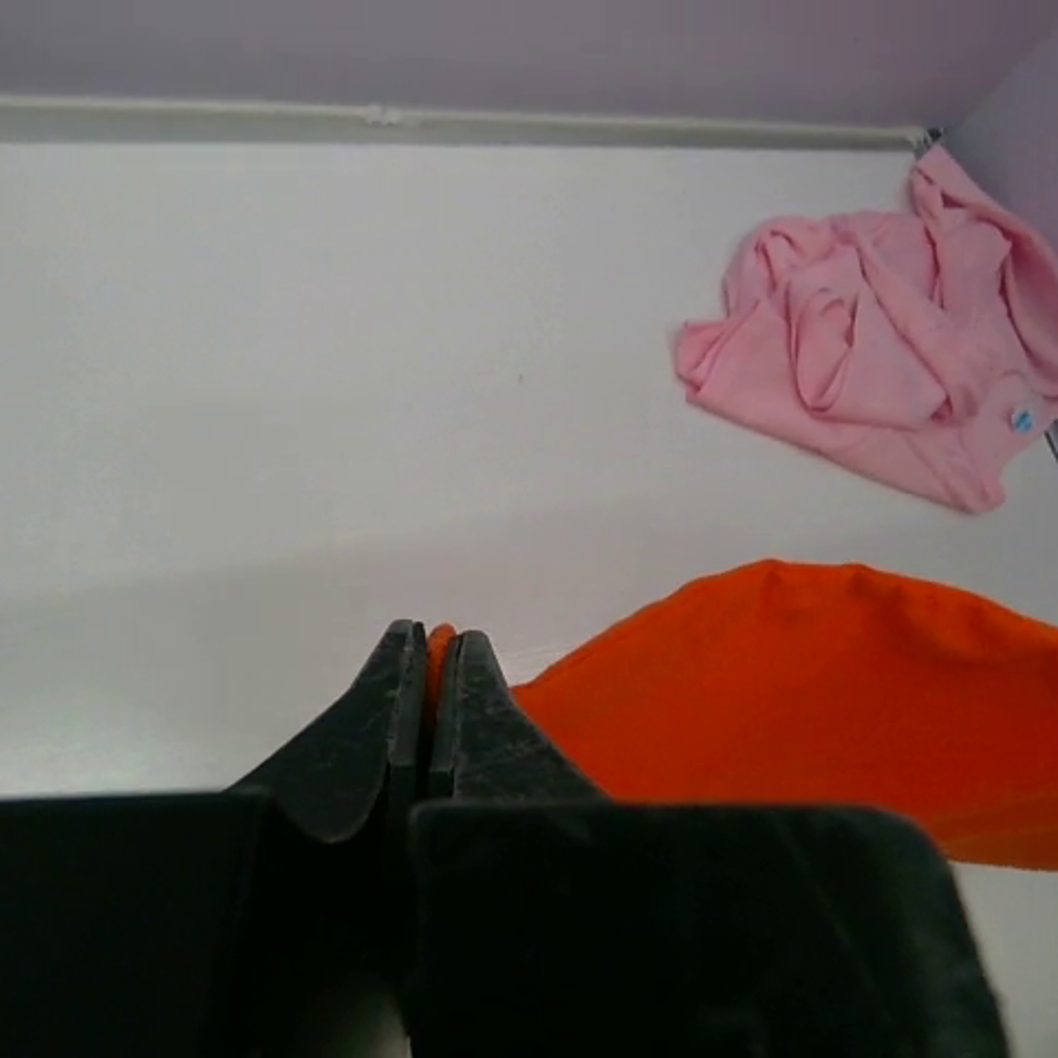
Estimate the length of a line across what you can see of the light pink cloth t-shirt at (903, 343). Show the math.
Actual span ≈ 28.0 cm
Edges: (758, 228), (1028, 442)
Span in the image = √((1028 − 758)² + (442 − 228)²) = 345 px
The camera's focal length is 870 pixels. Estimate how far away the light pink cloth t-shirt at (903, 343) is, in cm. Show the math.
Distance = focal length × actual span ÷ span in the image = 870 × 28.0 ÷ 345 = 70.6 cm
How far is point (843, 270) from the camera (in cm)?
64.9
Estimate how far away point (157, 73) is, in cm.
53.8
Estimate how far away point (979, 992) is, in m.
0.030
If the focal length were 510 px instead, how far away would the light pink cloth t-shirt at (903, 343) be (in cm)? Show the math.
Distance = focal length × actual span ÷ span in the image = 510 × 28.0 ÷ 345 = 41.4 cm
